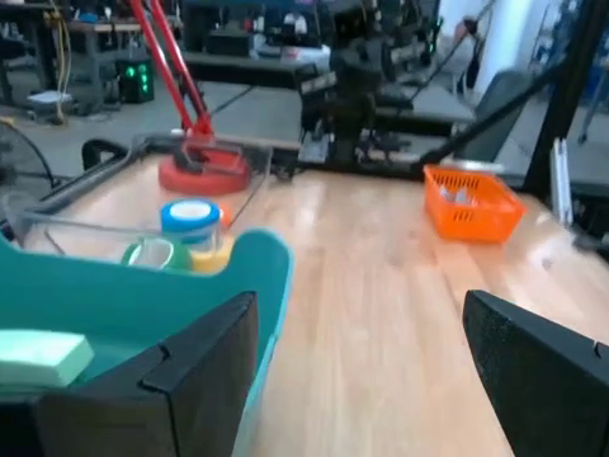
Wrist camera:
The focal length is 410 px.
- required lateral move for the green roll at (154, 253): Left
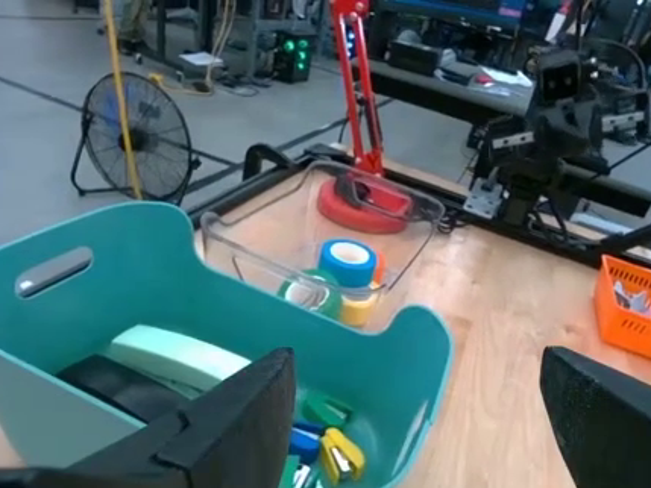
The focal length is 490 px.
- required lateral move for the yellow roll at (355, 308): Left
